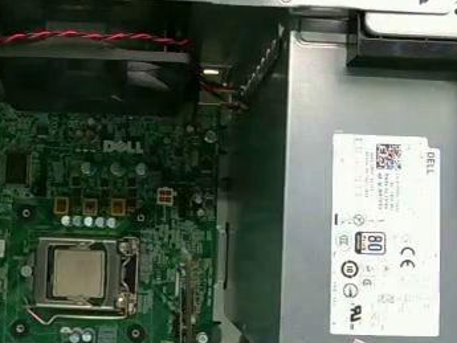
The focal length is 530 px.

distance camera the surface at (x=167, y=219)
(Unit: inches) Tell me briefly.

13.4 in from the camera.

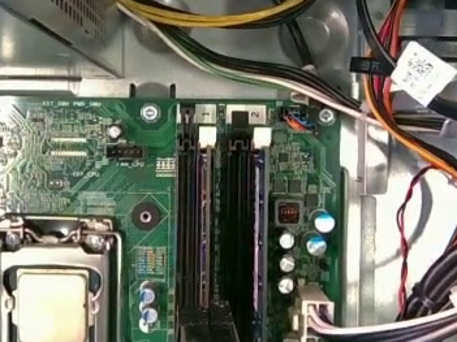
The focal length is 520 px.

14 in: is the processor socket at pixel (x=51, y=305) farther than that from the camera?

No.

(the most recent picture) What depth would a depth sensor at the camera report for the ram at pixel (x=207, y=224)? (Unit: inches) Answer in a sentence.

Its depth is about 8.4 in.

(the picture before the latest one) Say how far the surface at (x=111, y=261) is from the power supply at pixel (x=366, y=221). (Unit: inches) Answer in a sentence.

I'd say 6.9 in.

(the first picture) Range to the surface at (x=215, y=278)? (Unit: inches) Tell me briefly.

Depth: 13.6 in.

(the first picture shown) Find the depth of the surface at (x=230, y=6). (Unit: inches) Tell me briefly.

Maybe 8.1 in.

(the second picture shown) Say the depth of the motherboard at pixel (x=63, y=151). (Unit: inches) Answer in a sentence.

The depth is 8.3 in.

